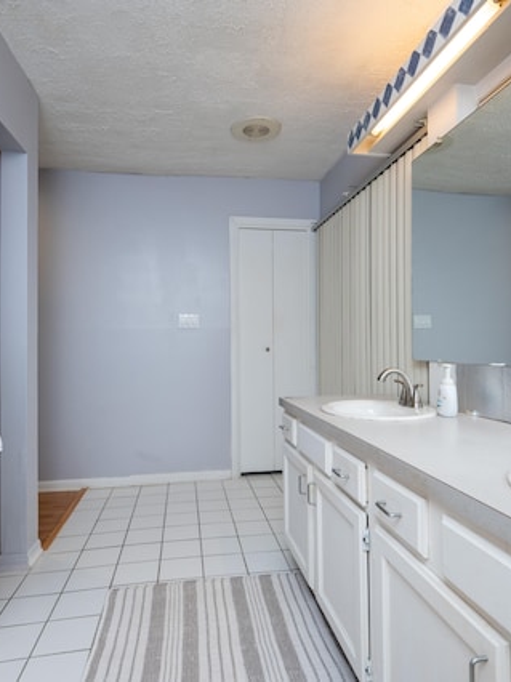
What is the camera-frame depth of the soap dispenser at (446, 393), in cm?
149.1
